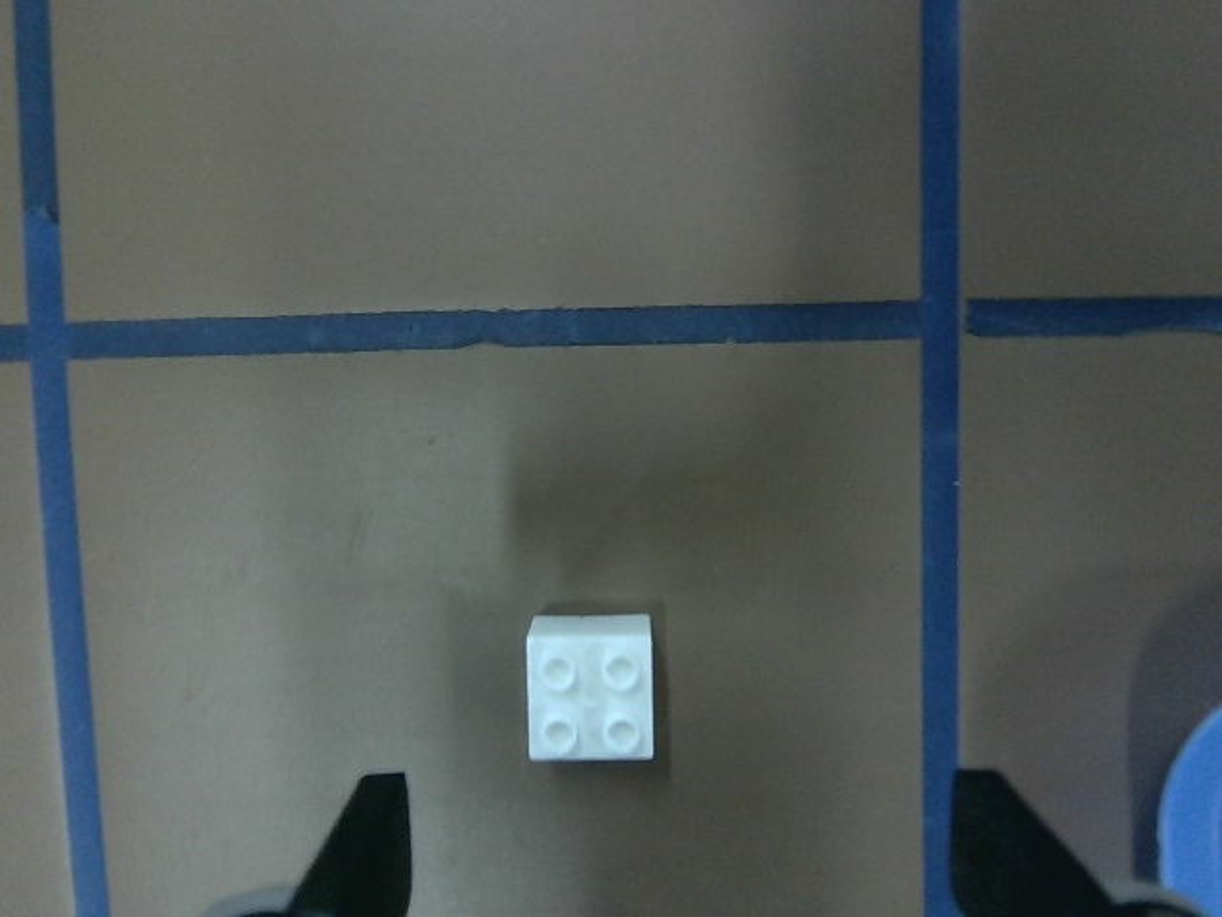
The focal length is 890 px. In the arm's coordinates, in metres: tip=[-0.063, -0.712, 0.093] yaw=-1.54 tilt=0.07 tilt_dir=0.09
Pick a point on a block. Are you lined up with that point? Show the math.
Block: at (587, 660)
Going straight down, the gripper lands at: (665, 659)
Error right in the image ≈ -0.020 m
Error up in the image ≈ 0.006 m
Image right, in the arm's axes = (cos(yaw), sin(yaw)) = (cos(-1.54), sin(-1.54)) = (0.031, -1.000)
Image up, in the arm's axes = (-sin(yaw), cos(yaw)) = (1.000, 0.031)
Move = error right × image right + error up × image up = -0.020 × (0.031, -1.000) + 0.006 × (1.000, 0.031) = (0.005, 0.020) m
Goal = tip + move = (-0.063, -0.712) + (0.005, 0.020) = (-0.058, -0.692) m
Distance to move = √(0.005² + 0.020²) = 0.021 m
Lined up (within 0.02 m)? 0.021 ≥ 0.02, so no
